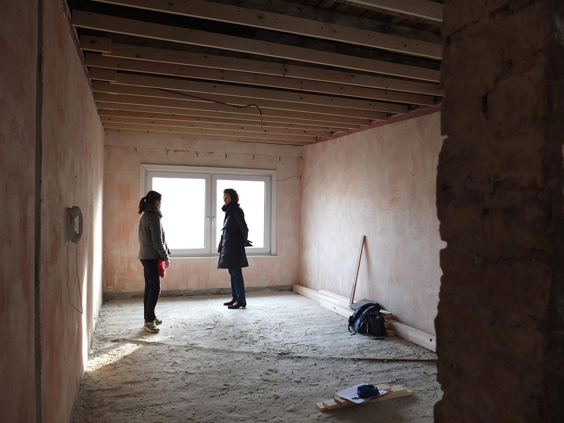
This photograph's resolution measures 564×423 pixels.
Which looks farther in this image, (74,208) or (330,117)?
(330,117)

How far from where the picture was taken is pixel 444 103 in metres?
1.34

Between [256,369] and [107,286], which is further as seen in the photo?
[107,286]

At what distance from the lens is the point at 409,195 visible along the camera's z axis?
171 inches

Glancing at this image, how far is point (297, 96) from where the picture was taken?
4.01 meters

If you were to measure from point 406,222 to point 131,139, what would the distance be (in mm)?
3946

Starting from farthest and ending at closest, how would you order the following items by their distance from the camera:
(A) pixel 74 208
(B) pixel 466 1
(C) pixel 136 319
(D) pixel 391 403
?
(C) pixel 136 319 → (D) pixel 391 403 → (A) pixel 74 208 → (B) pixel 466 1

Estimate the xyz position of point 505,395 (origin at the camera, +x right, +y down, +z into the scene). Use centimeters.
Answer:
(60, 50, 112)

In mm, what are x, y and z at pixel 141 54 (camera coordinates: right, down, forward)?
(-1007, -1124, 2980)

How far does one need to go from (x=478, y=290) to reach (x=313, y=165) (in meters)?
5.29

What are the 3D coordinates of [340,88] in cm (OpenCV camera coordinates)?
(53, -111, 376)

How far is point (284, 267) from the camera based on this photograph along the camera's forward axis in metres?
6.71

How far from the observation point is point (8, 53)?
1.17 meters

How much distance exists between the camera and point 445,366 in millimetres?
1319

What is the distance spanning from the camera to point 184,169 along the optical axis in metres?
6.14

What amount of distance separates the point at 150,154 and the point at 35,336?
4765 mm

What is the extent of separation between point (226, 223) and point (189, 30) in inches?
118

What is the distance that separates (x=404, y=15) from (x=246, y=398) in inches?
108

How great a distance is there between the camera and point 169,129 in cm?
555

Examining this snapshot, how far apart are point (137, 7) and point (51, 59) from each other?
0.73 metres

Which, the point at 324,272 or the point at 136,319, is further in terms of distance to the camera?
the point at 324,272

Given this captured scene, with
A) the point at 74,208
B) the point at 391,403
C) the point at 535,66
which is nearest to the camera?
the point at 535,66

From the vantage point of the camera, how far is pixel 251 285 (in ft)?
21.4
